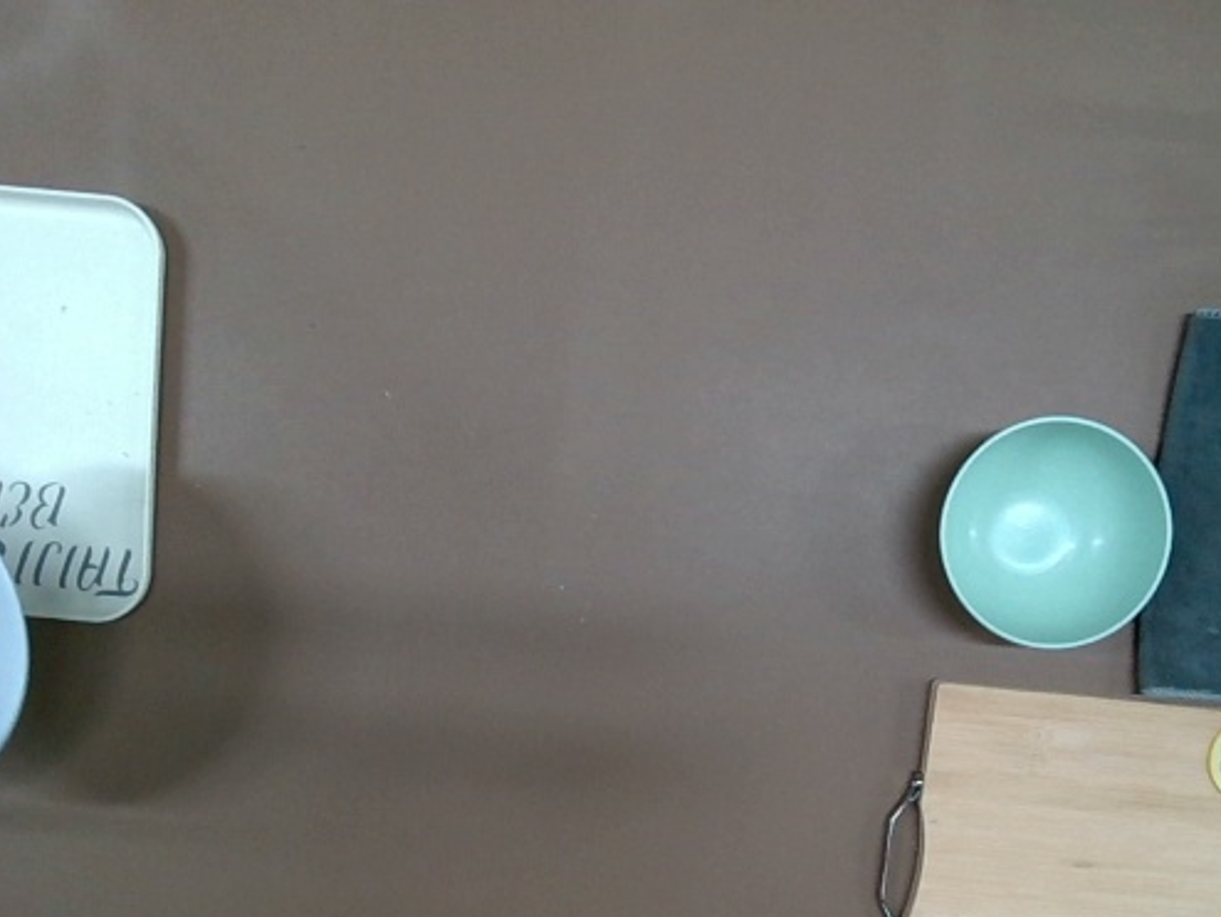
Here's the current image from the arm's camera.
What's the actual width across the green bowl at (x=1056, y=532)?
13.1 cm or so.
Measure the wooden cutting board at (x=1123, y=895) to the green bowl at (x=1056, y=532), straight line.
23.4 cm or so.
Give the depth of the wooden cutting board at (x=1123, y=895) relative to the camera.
Approximately 60.0 cm.
